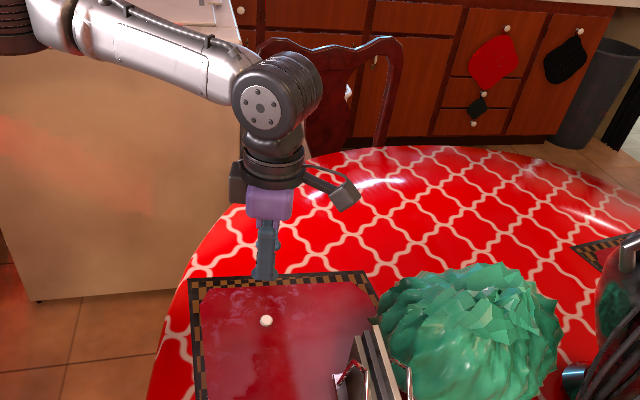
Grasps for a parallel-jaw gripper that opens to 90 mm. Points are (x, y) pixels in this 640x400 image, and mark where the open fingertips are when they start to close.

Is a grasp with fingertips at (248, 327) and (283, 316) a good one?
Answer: No

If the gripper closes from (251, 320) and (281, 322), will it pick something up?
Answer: Yes

